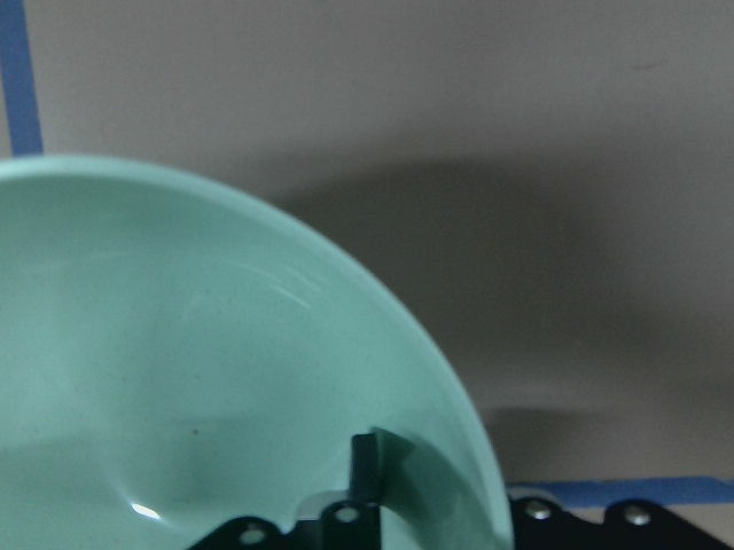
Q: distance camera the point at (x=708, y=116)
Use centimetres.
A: roughly 15.5 centimetres
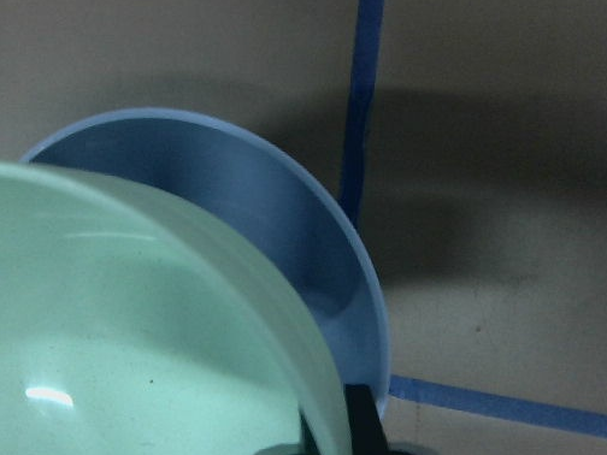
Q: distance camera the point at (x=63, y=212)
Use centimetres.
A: roughly 15.5 centimetres
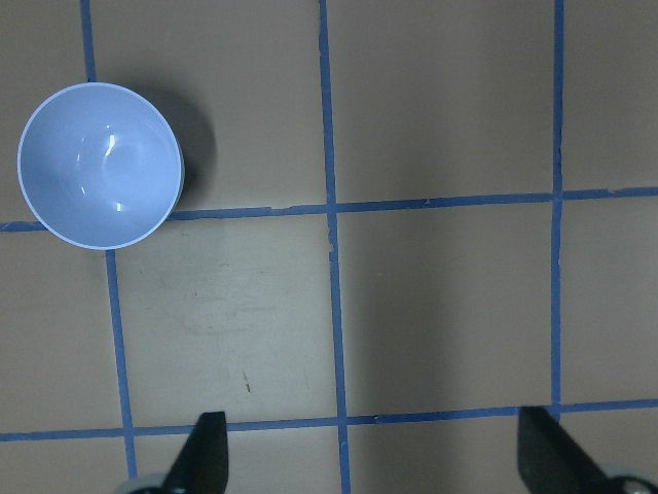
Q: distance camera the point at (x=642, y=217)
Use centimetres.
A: roughly 51.4 centimetres
